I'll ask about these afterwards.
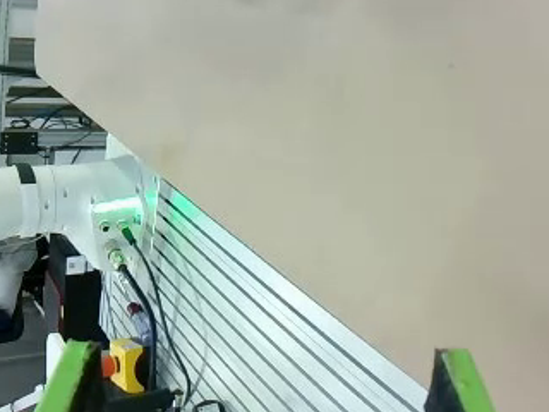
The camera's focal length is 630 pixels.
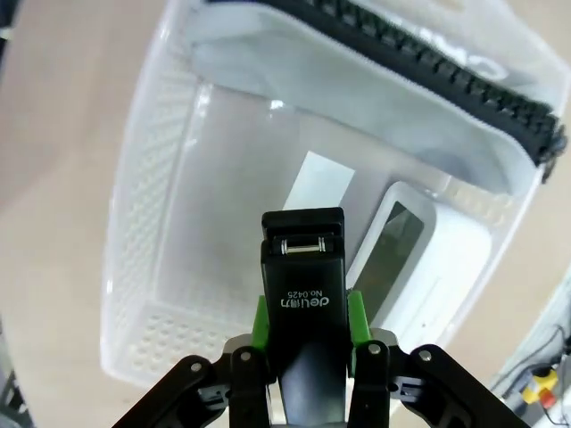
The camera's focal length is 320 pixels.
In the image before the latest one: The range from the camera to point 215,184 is 524 millimeters.
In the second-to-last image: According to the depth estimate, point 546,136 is 277 millimeters from the camera.
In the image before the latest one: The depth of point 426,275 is 345 millimeters.
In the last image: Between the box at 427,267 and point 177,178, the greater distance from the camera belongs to point 177,178.
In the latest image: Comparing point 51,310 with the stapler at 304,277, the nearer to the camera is the stapler at 304,277.
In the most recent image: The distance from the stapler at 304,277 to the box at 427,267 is 96 millimeters.
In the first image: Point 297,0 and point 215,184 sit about 179 millimeters from each other.
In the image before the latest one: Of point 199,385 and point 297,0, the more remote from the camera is point 199,385.
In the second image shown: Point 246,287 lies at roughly 249 millimeters from the camera.
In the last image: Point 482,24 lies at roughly 174 millimeters from the camera.
